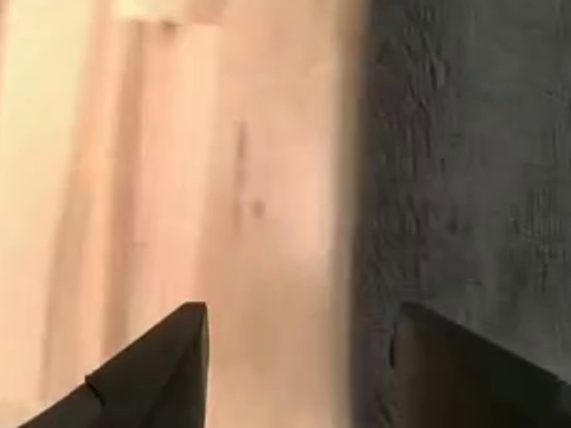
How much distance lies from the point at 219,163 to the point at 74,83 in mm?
66

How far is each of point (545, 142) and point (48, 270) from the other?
0.20 meters

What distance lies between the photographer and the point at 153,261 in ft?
0.77

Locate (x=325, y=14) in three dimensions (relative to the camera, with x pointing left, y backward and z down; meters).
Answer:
(-0.015, -0.242, -0.078)

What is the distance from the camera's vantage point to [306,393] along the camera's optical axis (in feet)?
0.76

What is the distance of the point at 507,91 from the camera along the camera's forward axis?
0.792ft

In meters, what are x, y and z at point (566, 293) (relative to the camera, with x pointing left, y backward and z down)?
(-0.106, -0.238, 0.030)

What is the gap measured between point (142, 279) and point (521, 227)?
0.15 m

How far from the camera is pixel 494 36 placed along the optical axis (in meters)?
0.24

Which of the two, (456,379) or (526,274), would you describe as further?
(526,274)

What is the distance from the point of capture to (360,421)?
0.23 meters

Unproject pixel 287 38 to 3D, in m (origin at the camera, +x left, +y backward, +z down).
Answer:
(0.000, -0.241, -0.068)

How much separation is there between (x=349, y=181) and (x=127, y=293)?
96mm

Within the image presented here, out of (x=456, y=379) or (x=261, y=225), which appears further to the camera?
(x=261, y=225)

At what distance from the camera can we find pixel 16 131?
0.24 m

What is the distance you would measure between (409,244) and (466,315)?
35 mm

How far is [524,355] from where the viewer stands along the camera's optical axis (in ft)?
0.77

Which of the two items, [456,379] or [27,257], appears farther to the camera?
[27,257]

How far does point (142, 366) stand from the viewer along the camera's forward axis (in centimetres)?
7.6

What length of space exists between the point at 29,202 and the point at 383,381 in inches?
6.06

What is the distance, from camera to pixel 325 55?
0.24m
